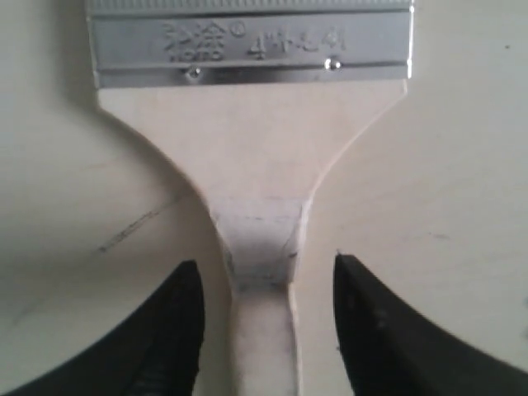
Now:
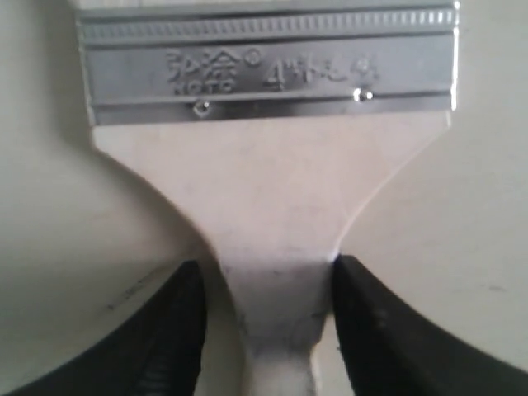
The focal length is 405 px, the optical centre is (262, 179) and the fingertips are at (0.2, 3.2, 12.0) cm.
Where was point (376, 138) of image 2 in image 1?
[342, 100]
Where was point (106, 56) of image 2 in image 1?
[111, 26]
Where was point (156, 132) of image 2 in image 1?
[154, 94]
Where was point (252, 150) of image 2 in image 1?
[238, 112]
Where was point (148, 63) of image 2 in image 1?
[147, 32]
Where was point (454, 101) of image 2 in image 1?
[409, 70]
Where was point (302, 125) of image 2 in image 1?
[281, 90]
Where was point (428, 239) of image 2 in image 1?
[385, 192]
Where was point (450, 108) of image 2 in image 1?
[406, 77]
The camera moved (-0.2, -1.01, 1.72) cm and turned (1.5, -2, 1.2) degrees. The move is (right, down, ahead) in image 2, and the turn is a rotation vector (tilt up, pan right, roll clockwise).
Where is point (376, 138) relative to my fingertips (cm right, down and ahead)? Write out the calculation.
In image 1: (342, 100)
Lens distortion: small
With the camera's turn undone = (342, 100) rotated by (-1.5, 2, -1.2) degrees = (355, 109)
Parallax in y = 109 - 138 = -29 px
Pixels from centre = 109 - 179 = -70 px
Depth = (focal length * move down - pixels from centre * move ahead) / parallax = (405 * (-1.01) - (-70) * 1.72) / (-29) = (-409.05 - (-120.4)) / (-29) = -288.65 / (-29) = 10.0 cm
Right of the camera = (x - centre x) * depth / focal length = (376 - 262) * 10.0 / 405 = 2.8 cm
Down from the camera = (y - centre y) * depth / focal length = (138 - 179) * 10.0 / 405 = -1.0 cm
Offset = (right, down, depth) - fingertips = (2.8, -1.0, 10.0) - (0.2, 3.2, 12.0) = (2.6, -4.2, -2.0) cm
If I closed now, would that point be between the fingertips? no
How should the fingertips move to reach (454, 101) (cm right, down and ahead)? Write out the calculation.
In image 1: (409, 70)
Lens distortion: small
With the camera's turn undone = (409, 70) rotated by (-1.5, 2, -1.2) degrees = (422, 77)
Parallax in x = 422 - 454 = -32 px
Pixels from centre = 422 - 262 = 160 px
Depth = (focal length * move right - pixels from centre * move ahead) / parallax = (405 * (-0.2) - 160 * 1.72) / (-32) = (-81 - 275.2) / (-32) = -356.2 / (-32) = 11.1 cm
Right of the camera = (x - centre x) * depth / focal length = (454 - 262) * 11.1 / 405 = 5.3 cm
Down from the camera = (y - centre y) * depth / focal length = (101 - 179) * 11.1 / 405 = -2.1 cm
Offset = (right, down, depth) - fingertips = (5.3, -2.1, 11.1) - (0.2, 3.2, 12.0) = (5.1, -5.3, -0.9) cm
If I closed now, would that point be between the fingertips? no
